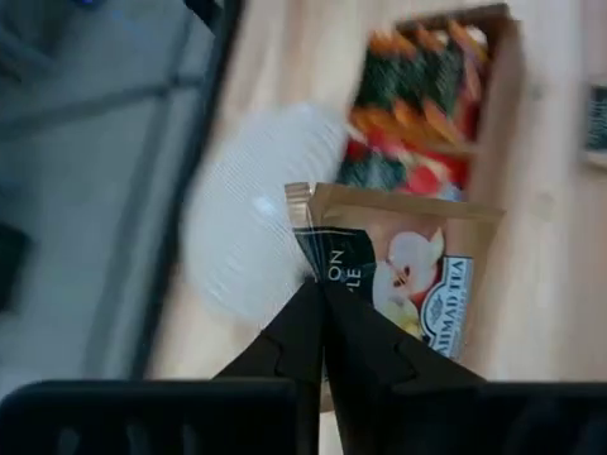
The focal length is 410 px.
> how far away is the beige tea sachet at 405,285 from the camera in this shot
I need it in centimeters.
12.0 cm from the camera.
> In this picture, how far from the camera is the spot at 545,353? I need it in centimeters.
Its depth is about 22.4 cm.
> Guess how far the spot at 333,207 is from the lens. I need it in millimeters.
It's 111 mm away.
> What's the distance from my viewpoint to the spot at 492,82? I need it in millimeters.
238 mm, roughly.
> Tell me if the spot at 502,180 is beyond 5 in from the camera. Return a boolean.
true
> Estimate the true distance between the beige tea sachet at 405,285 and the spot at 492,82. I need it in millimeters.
The distance is about 173 mm.
